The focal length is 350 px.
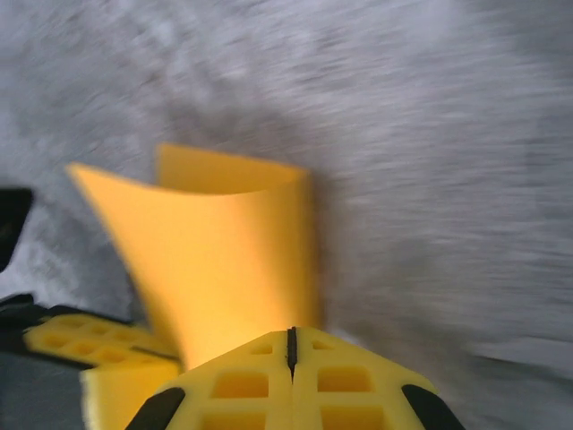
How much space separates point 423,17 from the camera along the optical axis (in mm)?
78

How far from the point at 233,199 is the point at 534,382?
0.276 feet

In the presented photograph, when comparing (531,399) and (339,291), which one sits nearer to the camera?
(531,399)

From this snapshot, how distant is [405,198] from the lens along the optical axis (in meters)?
0.085

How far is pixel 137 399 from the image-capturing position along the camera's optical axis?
139mm

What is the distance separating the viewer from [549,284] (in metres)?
0.069

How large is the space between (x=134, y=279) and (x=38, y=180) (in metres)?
0.147

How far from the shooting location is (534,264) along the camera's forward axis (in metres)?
0.070

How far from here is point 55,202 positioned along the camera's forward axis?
236 mm

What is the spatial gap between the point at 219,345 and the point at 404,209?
8.9 cm

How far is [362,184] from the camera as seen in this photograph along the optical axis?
3.63 inches

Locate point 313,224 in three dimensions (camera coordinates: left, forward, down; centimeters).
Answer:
(-0.8, 10.3, 0.3)

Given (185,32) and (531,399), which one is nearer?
(531,399)

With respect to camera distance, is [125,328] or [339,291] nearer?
[339,291]

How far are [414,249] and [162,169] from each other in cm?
11.0

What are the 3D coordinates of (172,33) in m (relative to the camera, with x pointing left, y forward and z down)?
(0.045, 0.136, -0.071)

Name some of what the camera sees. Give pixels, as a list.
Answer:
- sheet (224,251)

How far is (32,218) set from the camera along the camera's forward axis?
27.2cm
